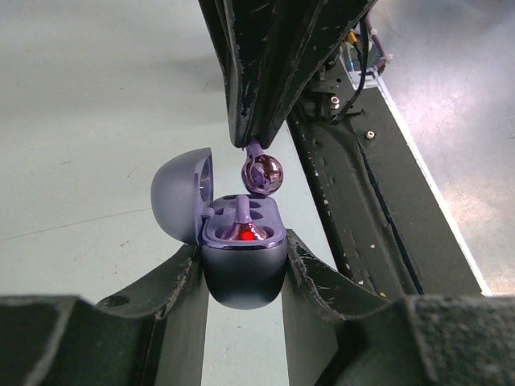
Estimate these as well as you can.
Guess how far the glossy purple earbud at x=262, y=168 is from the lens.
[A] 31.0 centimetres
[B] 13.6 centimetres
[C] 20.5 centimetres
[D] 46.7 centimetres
[B] 13.6 centimetres
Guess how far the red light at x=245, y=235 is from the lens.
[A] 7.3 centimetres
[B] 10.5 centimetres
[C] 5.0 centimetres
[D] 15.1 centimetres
[B] 10.5 centimetres
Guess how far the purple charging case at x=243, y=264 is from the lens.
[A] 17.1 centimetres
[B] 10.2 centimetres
[B] 10.2 centimetres
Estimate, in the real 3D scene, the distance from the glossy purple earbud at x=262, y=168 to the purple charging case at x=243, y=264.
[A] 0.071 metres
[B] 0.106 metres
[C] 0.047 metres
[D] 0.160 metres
[C] 0.047 metres
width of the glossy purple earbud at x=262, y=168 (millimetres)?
17 millimetres
